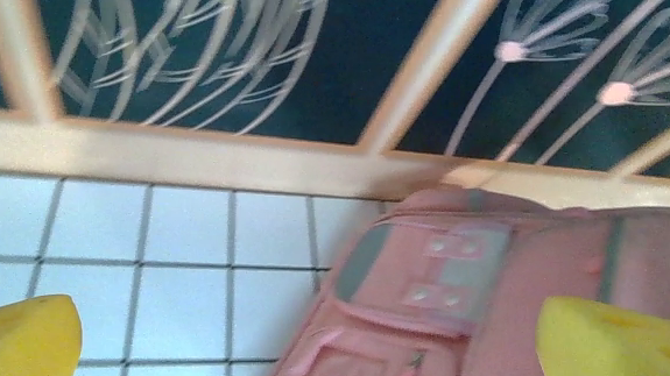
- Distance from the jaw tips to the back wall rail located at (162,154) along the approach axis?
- 0.39 m
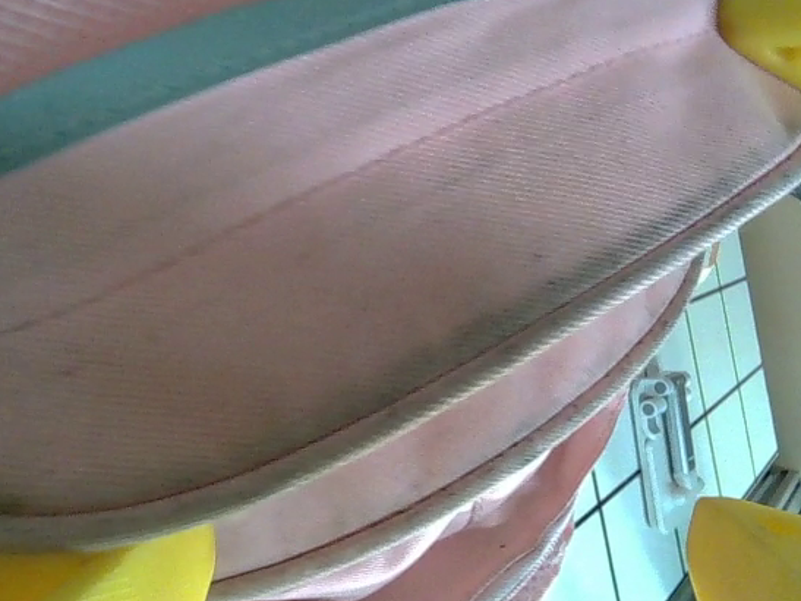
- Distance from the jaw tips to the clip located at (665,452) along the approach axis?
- 0.26 m
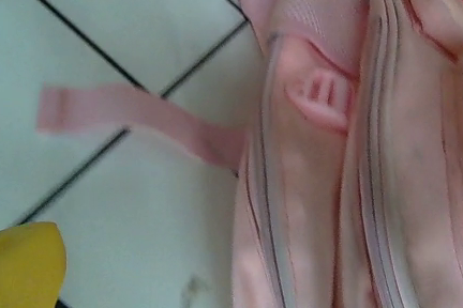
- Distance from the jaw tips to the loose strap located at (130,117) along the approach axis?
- 0.12 m
